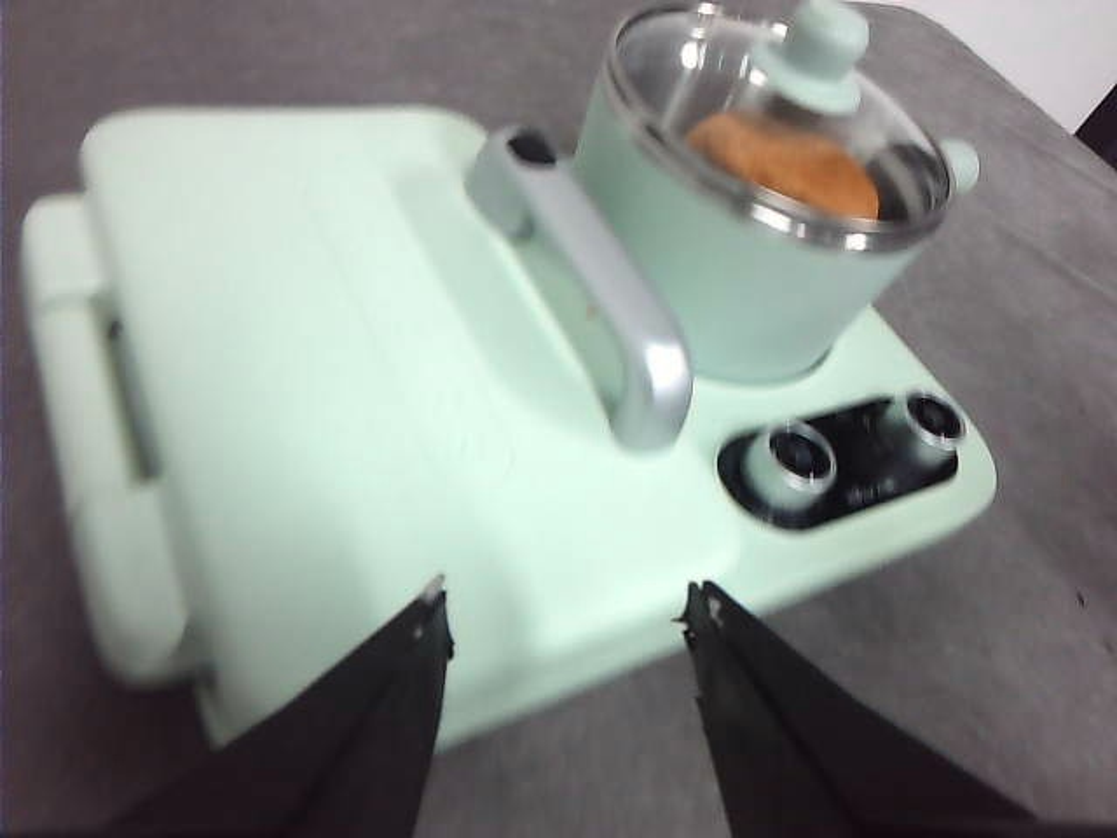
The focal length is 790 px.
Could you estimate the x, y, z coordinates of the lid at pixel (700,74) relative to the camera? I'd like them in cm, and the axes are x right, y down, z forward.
(6.1, -16.4, 37.8)

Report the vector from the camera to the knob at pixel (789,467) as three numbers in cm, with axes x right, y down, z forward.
(8.4, 1.8, 30.7)

